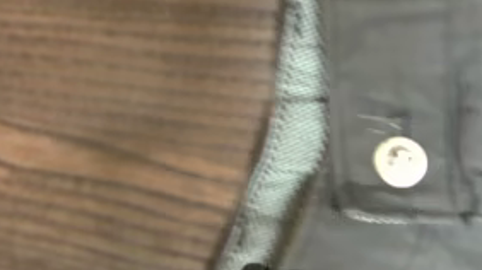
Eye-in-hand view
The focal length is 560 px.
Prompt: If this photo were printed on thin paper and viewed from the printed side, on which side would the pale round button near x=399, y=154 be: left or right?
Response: right

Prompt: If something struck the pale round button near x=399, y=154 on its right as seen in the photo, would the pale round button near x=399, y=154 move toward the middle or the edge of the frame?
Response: the middle

